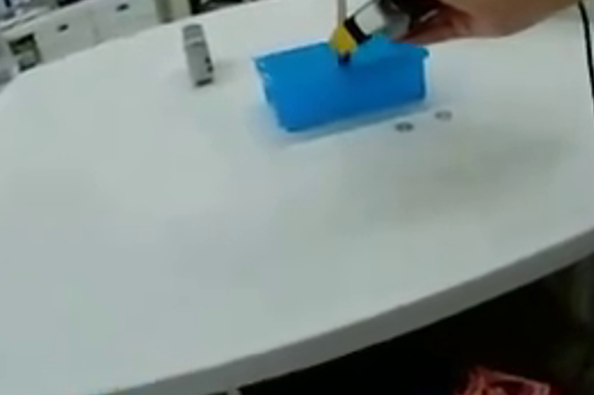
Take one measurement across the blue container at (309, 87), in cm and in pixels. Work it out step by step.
Actual size ≈ 16.5 cm
Edge pixels: (265, 97), (423, 59)
Size in pixels = √((423 - 265)² + (97 - 59)²) = 163 px
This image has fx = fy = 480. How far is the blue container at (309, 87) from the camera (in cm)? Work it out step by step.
Depth = focal length × actual size / size in pixels = 480 × 16.5 / 163 = 48.6 cm
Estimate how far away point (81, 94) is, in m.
0.750
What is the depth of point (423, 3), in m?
0.389
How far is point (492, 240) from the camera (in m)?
0.297
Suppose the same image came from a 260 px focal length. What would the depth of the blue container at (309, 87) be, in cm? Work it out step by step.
Depth = focal length × actual size / size in pixels = 260 × 16.5 / 163 = 26.3 cm
